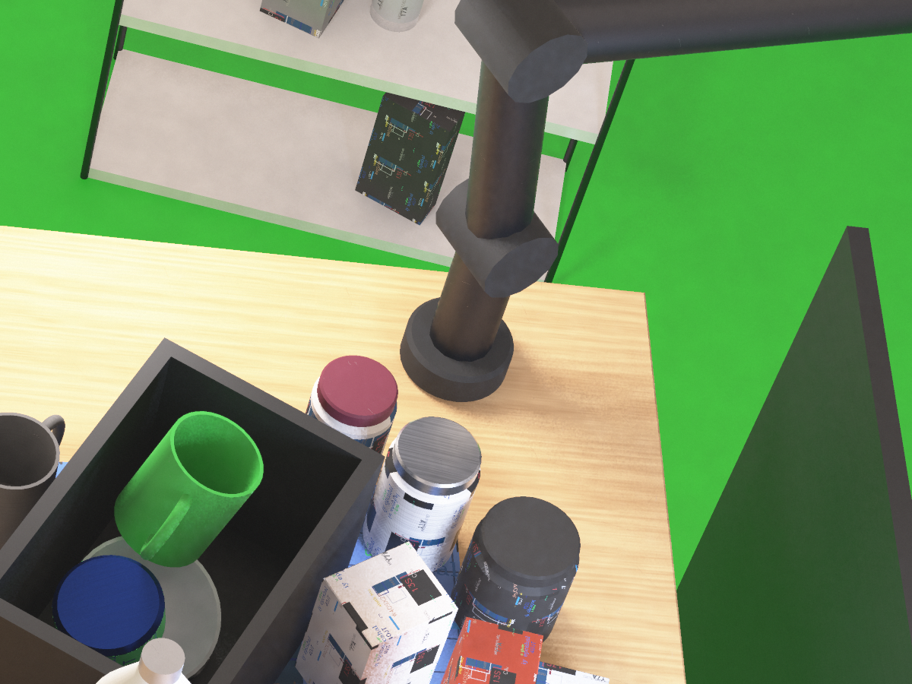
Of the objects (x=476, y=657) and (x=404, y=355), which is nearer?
(x=476, y=657)

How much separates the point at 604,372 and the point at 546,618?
0.32 m

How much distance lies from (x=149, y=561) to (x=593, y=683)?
0.37m

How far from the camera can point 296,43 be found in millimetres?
3896

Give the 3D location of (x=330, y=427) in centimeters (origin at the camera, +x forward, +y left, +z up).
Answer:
(269.4, 9.9, -6.7)

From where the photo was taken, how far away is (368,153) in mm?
4080

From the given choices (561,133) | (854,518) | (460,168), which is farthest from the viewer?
(460,168)

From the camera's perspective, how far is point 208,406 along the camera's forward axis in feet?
8.94

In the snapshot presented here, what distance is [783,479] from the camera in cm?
315.6

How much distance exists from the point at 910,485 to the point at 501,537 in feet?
4.62

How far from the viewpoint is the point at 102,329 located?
2.93m

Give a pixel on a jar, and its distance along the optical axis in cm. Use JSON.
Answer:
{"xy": [424, 490], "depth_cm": 274.4}

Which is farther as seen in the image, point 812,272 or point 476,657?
point 812,272

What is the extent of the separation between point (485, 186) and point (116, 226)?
1.34 meters

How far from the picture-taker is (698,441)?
13.218ft

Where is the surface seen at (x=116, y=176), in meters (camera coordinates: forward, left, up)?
(4.071, 0.402, 0.196)

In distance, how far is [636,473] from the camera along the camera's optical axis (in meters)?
2.96

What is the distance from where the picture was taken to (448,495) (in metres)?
2.75
